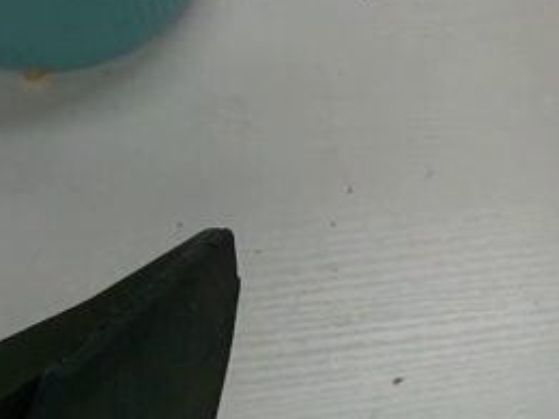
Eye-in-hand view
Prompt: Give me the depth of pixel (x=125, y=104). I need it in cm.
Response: 40 cm

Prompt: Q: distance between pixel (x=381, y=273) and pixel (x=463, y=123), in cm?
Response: 8 cm

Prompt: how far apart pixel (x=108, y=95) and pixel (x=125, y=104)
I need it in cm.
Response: 1 cm

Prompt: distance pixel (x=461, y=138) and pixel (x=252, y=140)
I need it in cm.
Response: 10 cm

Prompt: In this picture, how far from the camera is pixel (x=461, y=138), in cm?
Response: 40 cm

